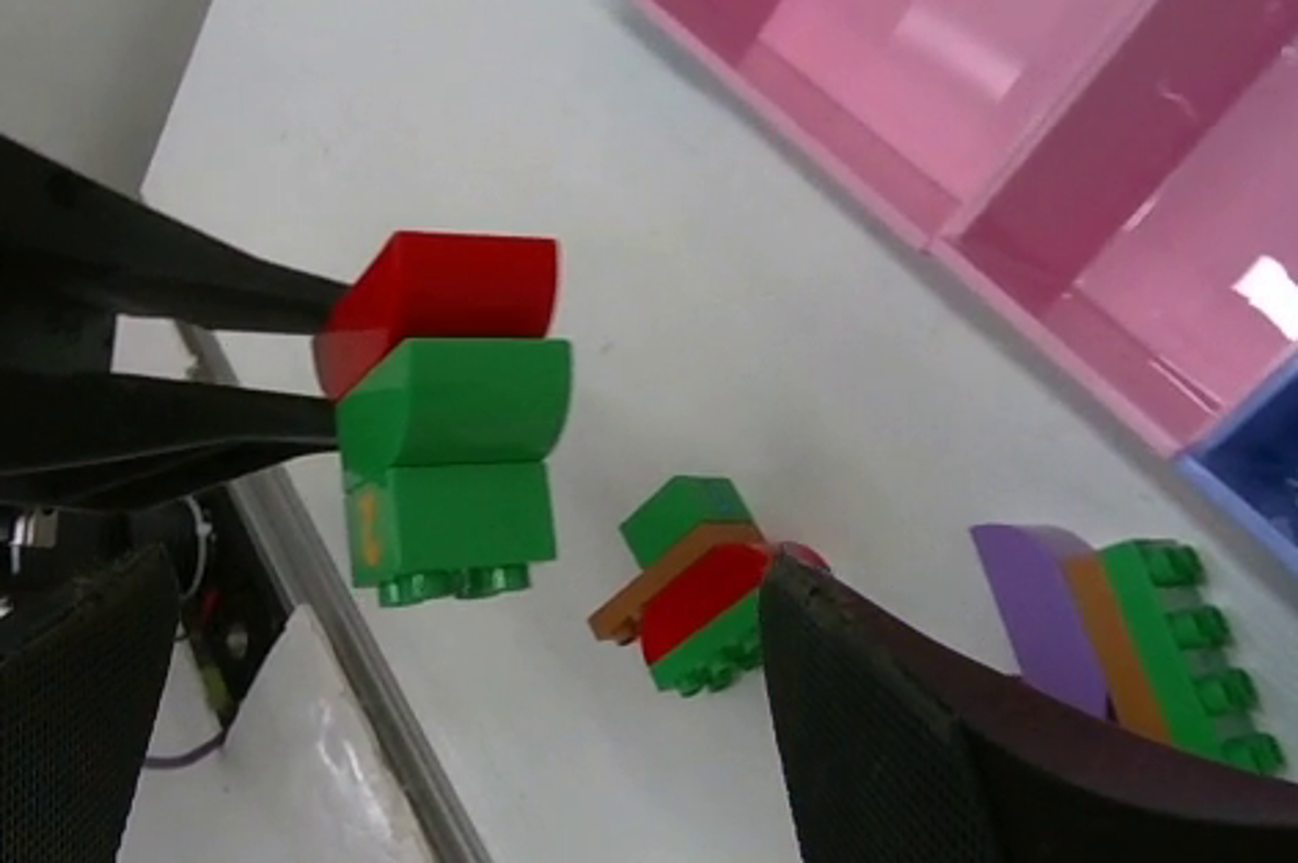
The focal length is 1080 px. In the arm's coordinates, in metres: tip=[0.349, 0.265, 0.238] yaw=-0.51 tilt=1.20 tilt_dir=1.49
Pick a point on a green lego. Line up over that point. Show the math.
Green lego: pixel (1181, 633)
Spot straight below the gripper: (1035, 580)
Gap right in the image ~ 0.032 m
Gap up in the image ~ -0.012 m
Image right, in the arm's axes = (cos(yaw), sin(yaw)) = (cos(-0.51), sin(-0.51)) = (0.873, -0.488)
Image up, in the arm's axes = (-sin(yaw), cos(yaw)) = (0.488, 0.873)
Move = gap right * image right + gap up * image up = 0.032 * (0.873, -0.488) + (-0.012) * (0.488, 0.873) = (0.022, -0.026) m
Target = tip + move = (0.349, 0.265) + (0.022, -0.026) = (0.371, 0.239) m
Distance to move = sqrt(0.022**2 + (-0.026)**2) = 0.034 m
Already lined up (within 0.02 m)? 0.034 >= 0.02, so no
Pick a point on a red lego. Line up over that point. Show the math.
Red lego: pixel (435, 284)
Spot straight below the gripper: (1035, 580)
Gap right in the image ~ -0.031 m
Gap up in the image ~ 0.051 m
Image right, in the arm's axes = (cos(yaw), sin(yaw)) = (cos(-0.51), sin(-0.51)) = (0.873, -0.488)
Image up, in the arm's axes = (-sin(yaw), cos(yaw)) = (0.488, 0.873)
Move = gap right * image right + gap up * image up = -0.031 * (0.873, -0.488) + 0.051 * (0.488, 0.873) = (-0.002, 0.060) m
Target = tip + move = (0.349, 0.265) + (-0.002, 0.060) = (0.347, 0.325) m
Distance to move = sqrt((-0.002)**2 + 0.060**2) = 0.060 m
Already lined up (within 0.02 m)? 0.060 >= 0.02, so no
